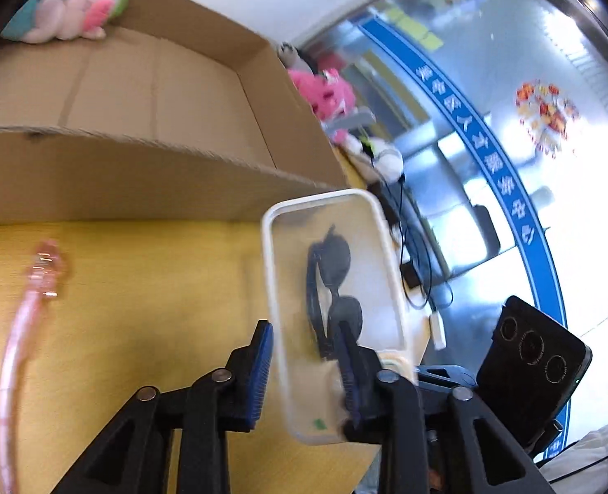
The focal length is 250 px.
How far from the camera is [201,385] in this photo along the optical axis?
0.229 feet

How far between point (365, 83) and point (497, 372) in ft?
3.27

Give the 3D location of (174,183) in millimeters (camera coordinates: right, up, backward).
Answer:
(-69, 35, -120)

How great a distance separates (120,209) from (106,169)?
4.6cm

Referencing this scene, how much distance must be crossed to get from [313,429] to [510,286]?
2.512 ft

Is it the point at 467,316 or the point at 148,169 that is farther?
the point at 467,316

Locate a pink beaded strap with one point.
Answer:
(22, 327)

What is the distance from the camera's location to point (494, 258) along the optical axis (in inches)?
23.46

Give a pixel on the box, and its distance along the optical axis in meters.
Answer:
(142,101), 0.178 meters

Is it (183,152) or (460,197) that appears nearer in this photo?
(183,152)

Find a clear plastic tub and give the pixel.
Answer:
(331, 274)

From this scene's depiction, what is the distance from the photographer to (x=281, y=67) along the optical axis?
31.3 centimetres

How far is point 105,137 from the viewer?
6.6 cm

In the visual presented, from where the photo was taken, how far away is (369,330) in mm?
115

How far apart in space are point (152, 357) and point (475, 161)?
2.780 feet

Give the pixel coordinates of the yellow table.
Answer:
(142, 307)

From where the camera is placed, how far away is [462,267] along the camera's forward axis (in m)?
0.66

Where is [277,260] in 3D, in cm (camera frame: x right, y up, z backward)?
(-1.5, -0.8, -14.1)

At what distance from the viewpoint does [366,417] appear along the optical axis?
2.45 inches

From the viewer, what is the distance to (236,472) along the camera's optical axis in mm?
111

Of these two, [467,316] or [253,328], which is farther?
[467,316]
